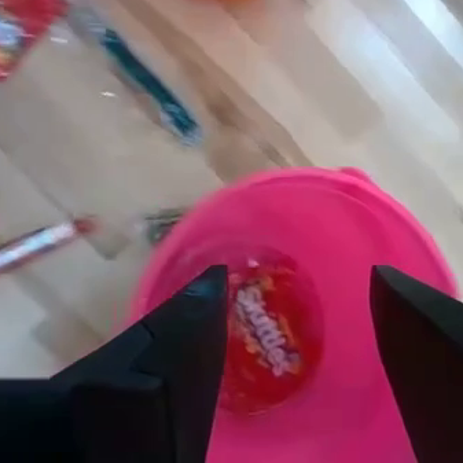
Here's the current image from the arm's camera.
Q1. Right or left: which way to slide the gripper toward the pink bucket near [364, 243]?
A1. right

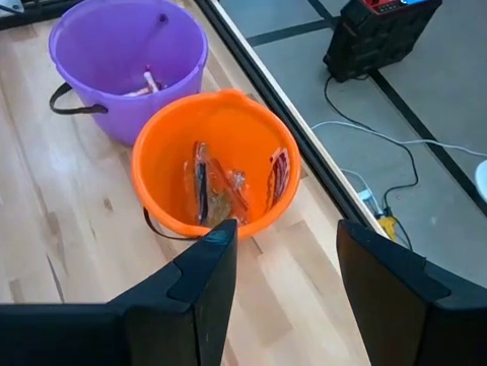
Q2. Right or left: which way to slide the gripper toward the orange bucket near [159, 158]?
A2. left

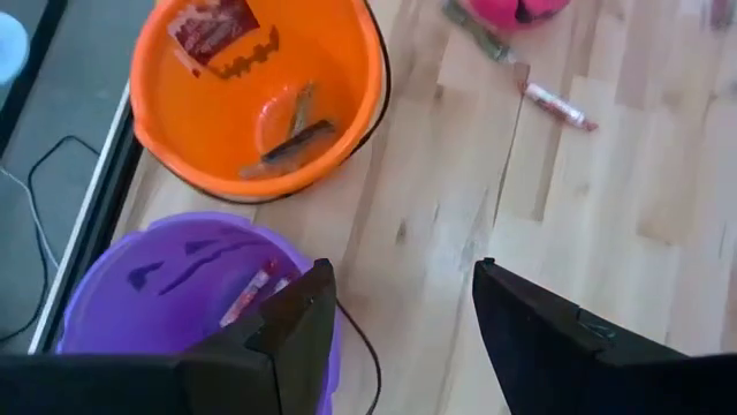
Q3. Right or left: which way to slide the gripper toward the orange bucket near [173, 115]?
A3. left

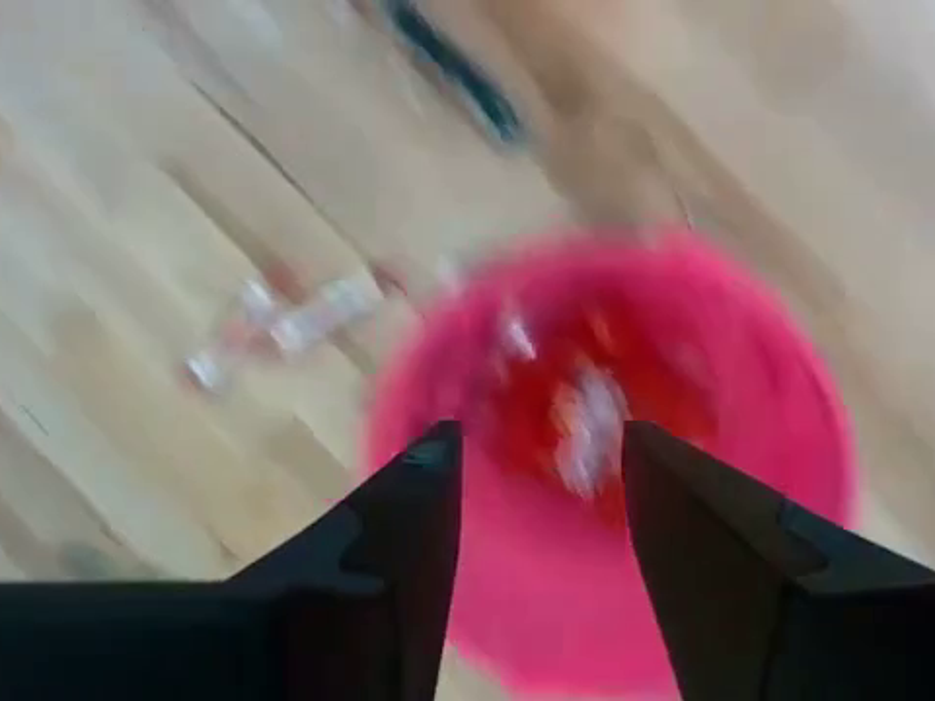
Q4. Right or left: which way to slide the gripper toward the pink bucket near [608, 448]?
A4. right

